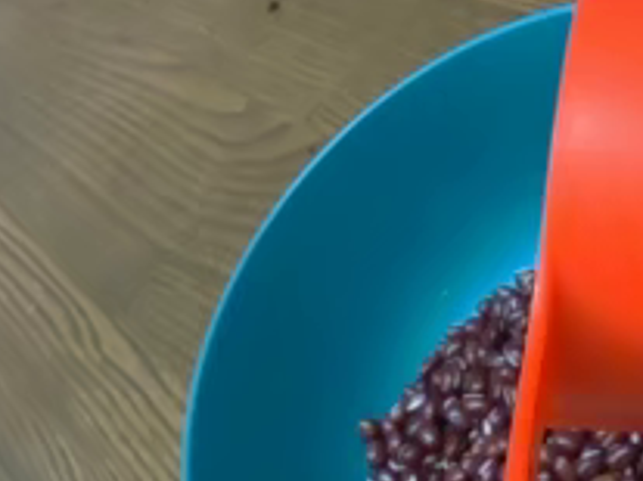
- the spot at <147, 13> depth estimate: 64.5 cm
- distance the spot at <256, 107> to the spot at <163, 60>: 10.7 cm
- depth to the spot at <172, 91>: 57.3 cm
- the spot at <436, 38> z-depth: 45.5 cm
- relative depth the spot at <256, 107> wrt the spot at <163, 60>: -8.6 cm
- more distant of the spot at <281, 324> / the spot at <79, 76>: the spot at <79, 76>
